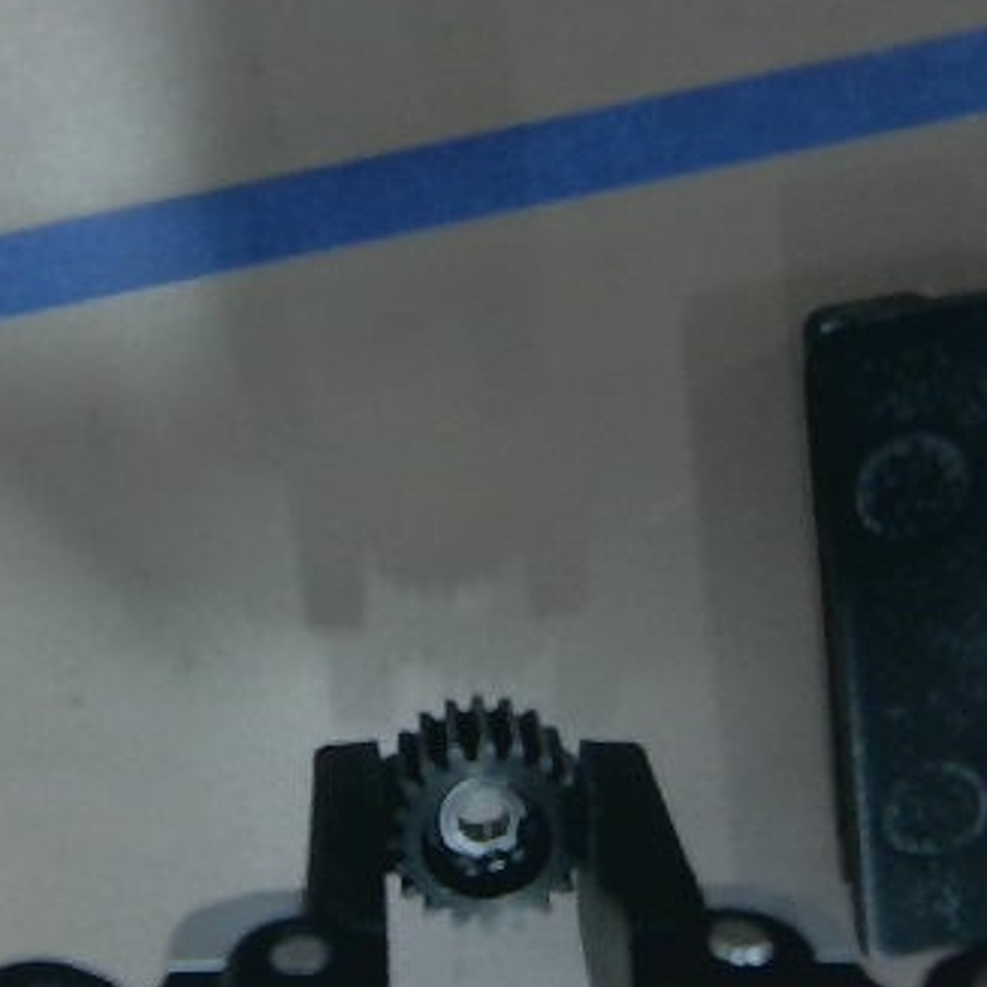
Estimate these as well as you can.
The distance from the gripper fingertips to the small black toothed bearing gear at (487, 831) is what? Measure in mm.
7 mm.
